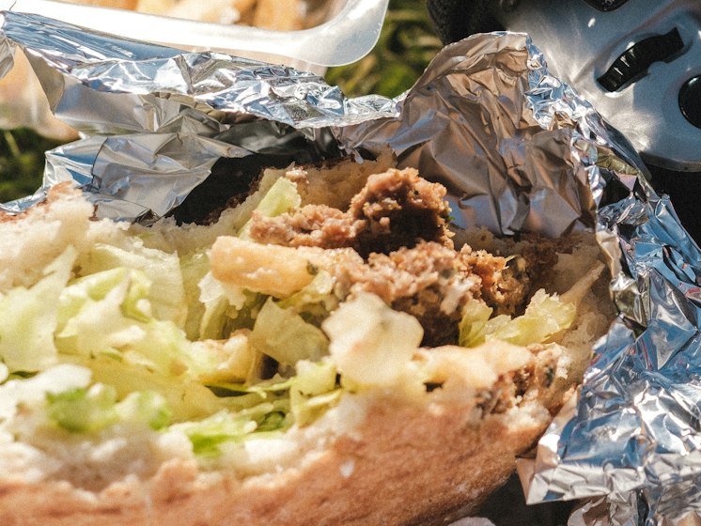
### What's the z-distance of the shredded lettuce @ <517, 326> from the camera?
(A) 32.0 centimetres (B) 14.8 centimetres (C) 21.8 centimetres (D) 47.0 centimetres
A

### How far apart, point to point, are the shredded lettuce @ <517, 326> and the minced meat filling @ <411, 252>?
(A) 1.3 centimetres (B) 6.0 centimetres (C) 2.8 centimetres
C

